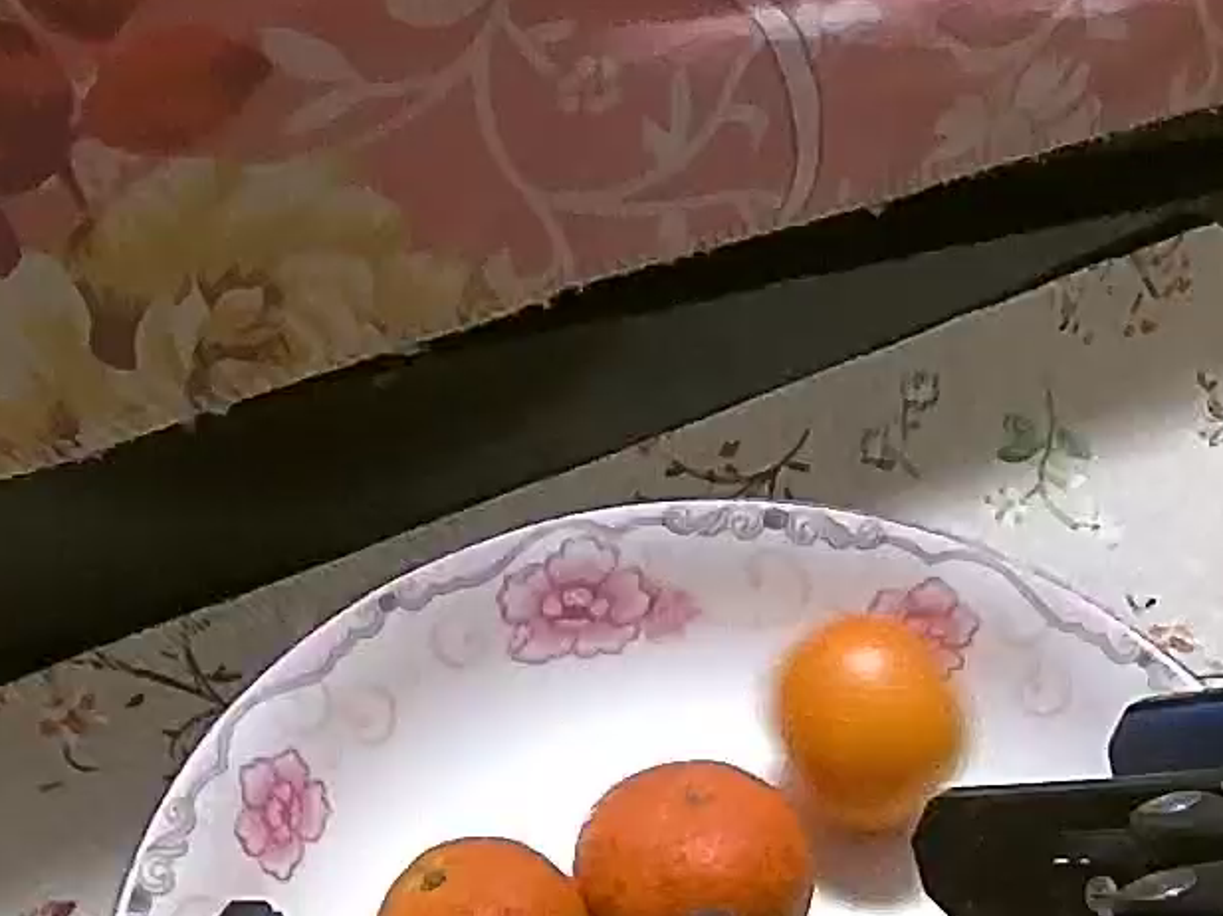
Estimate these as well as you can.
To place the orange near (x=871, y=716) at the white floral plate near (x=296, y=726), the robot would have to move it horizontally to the left in the image.
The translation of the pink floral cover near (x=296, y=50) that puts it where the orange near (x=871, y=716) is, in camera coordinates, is 9.0 cm right, 10.7 cm down and 0.3 cm back.
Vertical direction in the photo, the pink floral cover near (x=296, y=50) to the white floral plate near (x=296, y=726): down.
